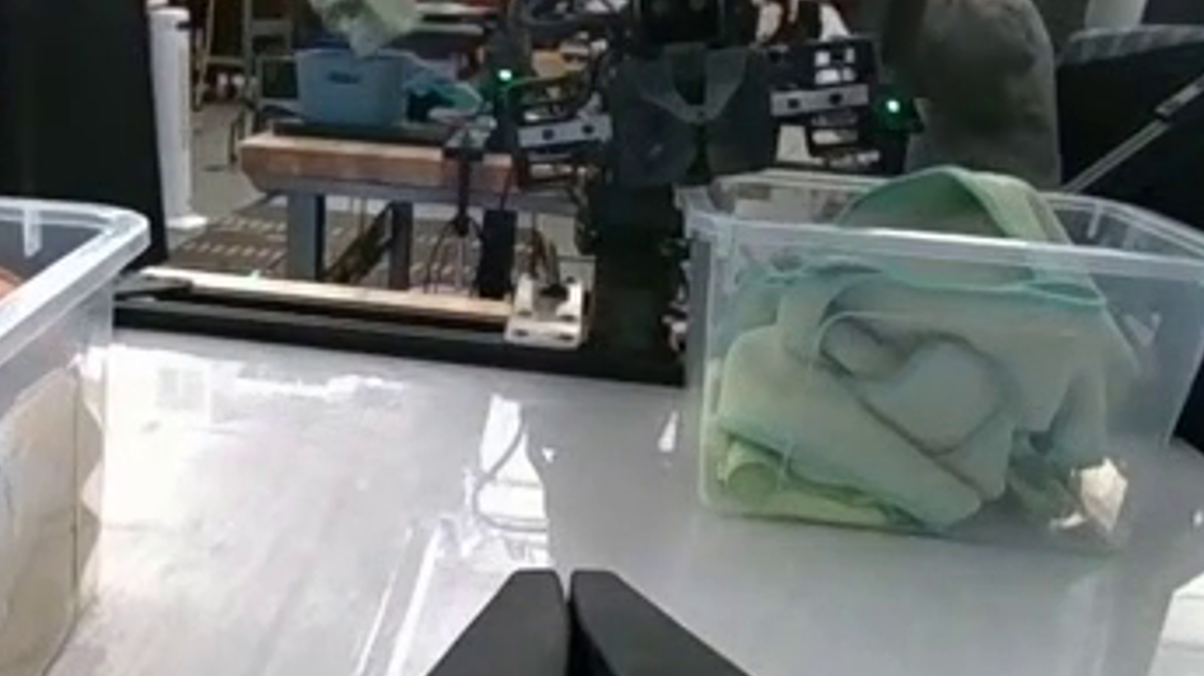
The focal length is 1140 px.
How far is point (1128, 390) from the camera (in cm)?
55.0
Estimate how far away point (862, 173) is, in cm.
59.0
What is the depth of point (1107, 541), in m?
0.57
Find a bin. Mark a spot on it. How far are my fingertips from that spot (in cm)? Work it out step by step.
Where the fingertips would meet: pixel (575, 629), depth ≈ 11.0 cm
Bin: pixel (939, 380), depth ≈ 53.5 cm
Forward = object depth - fingertip depth = 53.5 - 11.0 = 42.5 cm
Right of the fingertips ≈ 21.2 cm
Down from the fingertips ≈ -4.3 cm
Distance = sqrt(forward^2 + right^2 + down^2) = sqrt(42.5^2 + 21.2^2 + (-4.3)^2) = 47.7 cm
